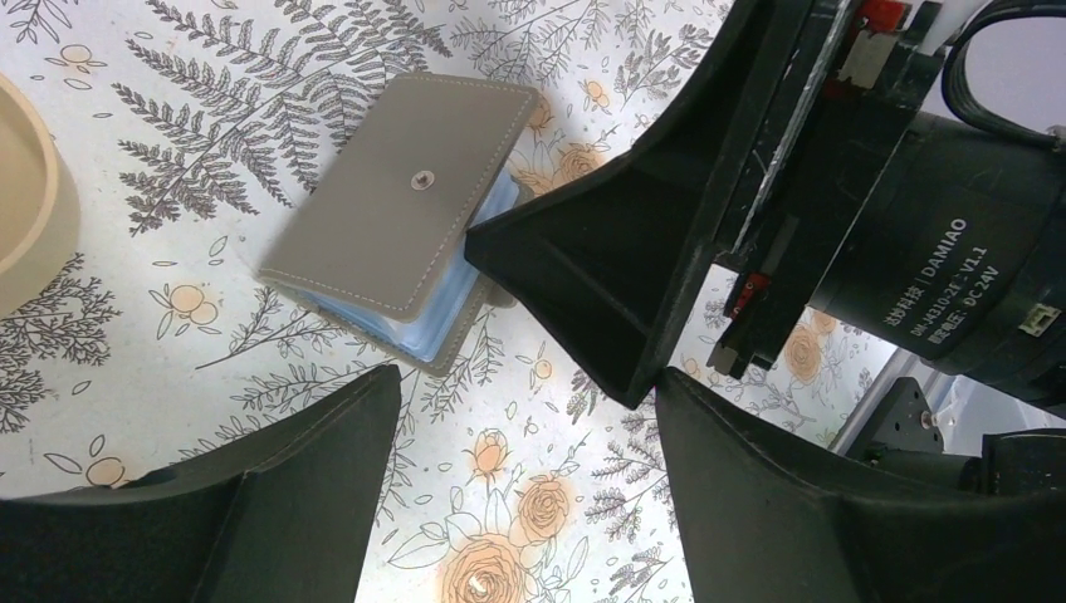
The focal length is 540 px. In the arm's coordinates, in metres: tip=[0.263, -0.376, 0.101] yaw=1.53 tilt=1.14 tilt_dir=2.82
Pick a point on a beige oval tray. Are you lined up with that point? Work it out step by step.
Beige oval tray: pixel (49, 245)
Where the gripper would land if it went straight down: (415, 387)
Error right in the image ~ -0.119 m
Error up in the image ~ 0.035 m
Image right, in the arm's axes = (cos(yaw), sin(yaw)) = (cos(1.53), sin(1.53)) = (0.041, 0.999)
Image up, in the arm's axes = (-sin(yaw), cos(yaw)) = (-0.999, 0.041)
Move = error right * image right + error up * image up = -0.119 * (0.041, 0.999) + 0.035 * (-0.999, 0.041) = (-0.040, -0.117) m
New position = tip + move = (0.263, -0.376) + (-0.040, -0.117) = (0.223, -0.493) m
Distance to move = sqrt((-0.040)**2 + (-0.117)**2) = 0.124 m
Lined up (within 0.02 m)? 0.124 >= 0.02, so no
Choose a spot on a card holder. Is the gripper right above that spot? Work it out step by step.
Card holder: pixel (365, 256)
Where the gripper would land if it went straight down: (415, 387)
Error right in the image ~ -0.035 m
Error up in the image ~ 0.042 m
Image right, in the arm's axes = (cos(yaw), sin(yaw)) = (cos(1.53), sin(1.53)) = (0.041, 0.999)
Image up, in the arm's axes = (-sin(yaw), cos(yaw)) = (-0.999, 0.041)
Move = error right * image right + error up * image up = -0.035 * (0.041, 0.999) + 0.042 * (-0.999, 0.041) = (-0.043, -0.033) m
New position = tip + move = (0.263, -0.376) + (-0.043, -0.033) = (0.220, -0.409) m
Distance to move = sqrt((-0.043)**2 + (-0.033)**2) = 0.054 m
Lined up (within 0.02 m)? 0.054 >= 0.02, so no
